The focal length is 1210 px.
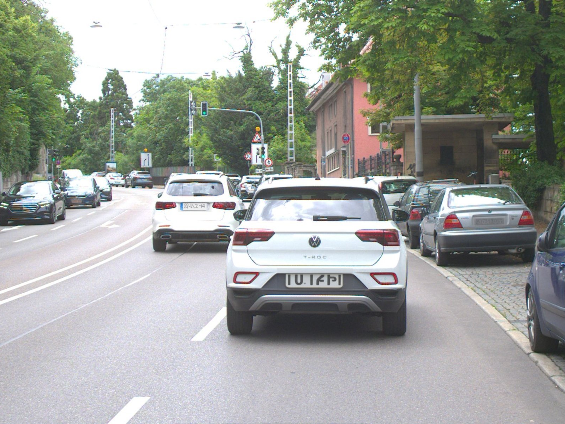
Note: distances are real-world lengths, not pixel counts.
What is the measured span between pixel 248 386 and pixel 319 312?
5.78 feet

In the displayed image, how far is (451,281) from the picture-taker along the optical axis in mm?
18385

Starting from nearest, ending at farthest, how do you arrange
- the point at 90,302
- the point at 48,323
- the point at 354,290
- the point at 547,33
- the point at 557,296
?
1. the point at 557,296
2. the point at 354,290
3. the point at 48,323
4. the point at 90,302
5. the point at 547,33

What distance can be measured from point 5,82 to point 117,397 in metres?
44.0

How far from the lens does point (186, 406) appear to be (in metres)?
8.43

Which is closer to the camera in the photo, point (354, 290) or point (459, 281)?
point (354, 290)

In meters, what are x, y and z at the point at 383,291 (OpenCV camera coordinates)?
(0.89, 0.69, 10.69)

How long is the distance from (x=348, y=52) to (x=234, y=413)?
84.0 ft

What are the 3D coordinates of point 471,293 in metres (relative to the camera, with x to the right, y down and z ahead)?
(2.57, 1.10, 16.48)

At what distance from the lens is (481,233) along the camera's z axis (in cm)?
2030

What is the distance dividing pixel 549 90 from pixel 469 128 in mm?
12129

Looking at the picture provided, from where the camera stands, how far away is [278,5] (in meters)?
32.9

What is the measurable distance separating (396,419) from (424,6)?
22.4 metres

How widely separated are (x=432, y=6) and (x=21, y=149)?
3101cm

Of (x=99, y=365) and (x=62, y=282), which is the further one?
(x=62, y=282)

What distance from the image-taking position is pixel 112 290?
55.2ft

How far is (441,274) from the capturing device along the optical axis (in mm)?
19753

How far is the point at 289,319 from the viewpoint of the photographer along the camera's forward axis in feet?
35.8

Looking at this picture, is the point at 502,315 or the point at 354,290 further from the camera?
the point at 502,315

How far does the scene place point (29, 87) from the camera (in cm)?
5751

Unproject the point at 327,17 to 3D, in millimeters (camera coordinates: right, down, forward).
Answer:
(1211, -5174, 32433)

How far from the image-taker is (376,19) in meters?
29.6

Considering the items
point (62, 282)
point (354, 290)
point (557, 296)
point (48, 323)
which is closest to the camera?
point (557, 296)
